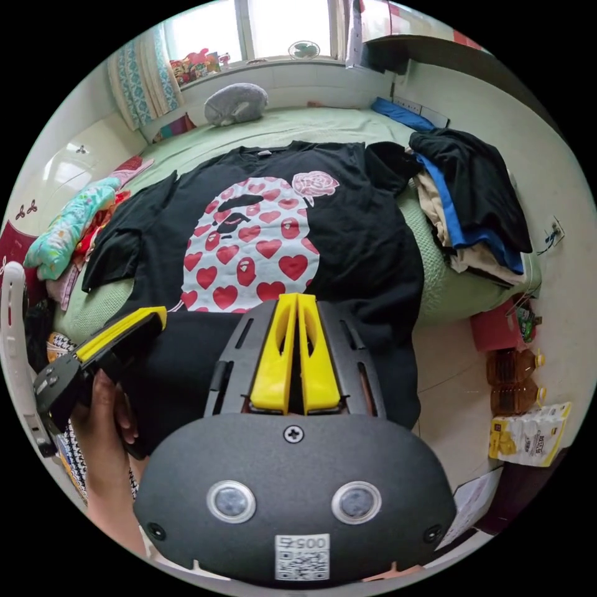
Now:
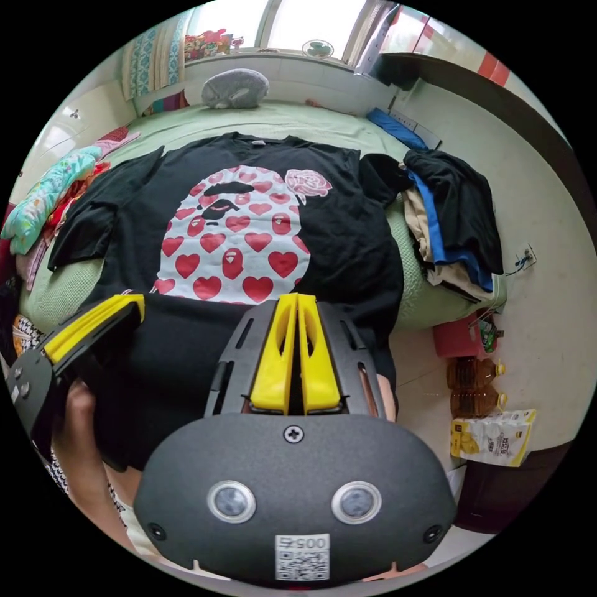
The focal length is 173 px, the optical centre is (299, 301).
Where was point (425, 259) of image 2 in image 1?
[444, 244]
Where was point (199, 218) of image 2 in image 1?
[215, 233]
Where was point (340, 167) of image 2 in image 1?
[346, 163]
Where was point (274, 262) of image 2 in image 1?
[285, 266]
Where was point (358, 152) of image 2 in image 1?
[362, 144]
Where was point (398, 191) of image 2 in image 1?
[409, 177]
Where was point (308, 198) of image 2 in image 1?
[315, 198]
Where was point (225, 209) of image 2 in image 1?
[237, 221]
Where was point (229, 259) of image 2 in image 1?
[243, 268]
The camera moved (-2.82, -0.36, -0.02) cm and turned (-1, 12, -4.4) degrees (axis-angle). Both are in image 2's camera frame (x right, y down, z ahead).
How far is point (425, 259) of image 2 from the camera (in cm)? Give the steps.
Match in image 1: (444, 244)
Lens distortion: too large to triangulate
Depth by eye ~ 21.6 cm
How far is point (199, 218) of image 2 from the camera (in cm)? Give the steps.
Match in image 1: (215, 233)
Lens distortion: too large to triangulate
Depth by eye ~ 21.5 cm
